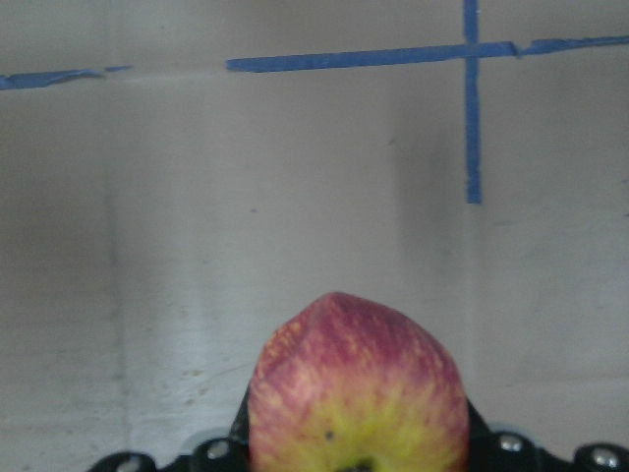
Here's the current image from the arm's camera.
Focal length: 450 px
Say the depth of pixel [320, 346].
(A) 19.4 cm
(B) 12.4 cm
(B)

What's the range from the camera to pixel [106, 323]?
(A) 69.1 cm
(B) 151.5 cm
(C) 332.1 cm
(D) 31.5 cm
(D)

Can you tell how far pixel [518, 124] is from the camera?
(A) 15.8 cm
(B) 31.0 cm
(B)

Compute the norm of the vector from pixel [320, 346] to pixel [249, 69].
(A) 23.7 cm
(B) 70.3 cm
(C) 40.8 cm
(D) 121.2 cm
(A)

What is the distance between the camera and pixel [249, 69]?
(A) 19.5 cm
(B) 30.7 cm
(B)

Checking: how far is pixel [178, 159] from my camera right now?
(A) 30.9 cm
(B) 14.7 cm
(A)

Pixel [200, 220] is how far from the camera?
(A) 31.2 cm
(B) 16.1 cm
(A)

